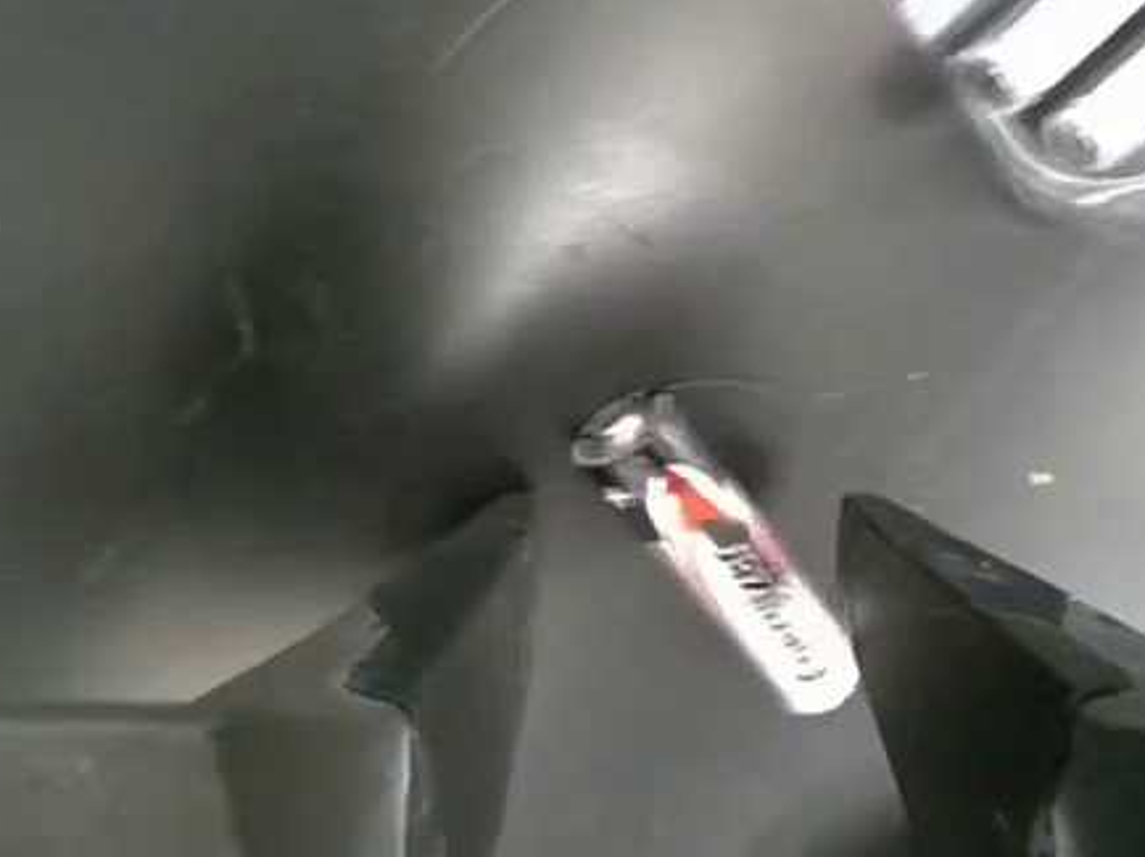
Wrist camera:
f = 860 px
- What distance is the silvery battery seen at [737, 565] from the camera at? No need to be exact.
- Roughly 0.12 m.
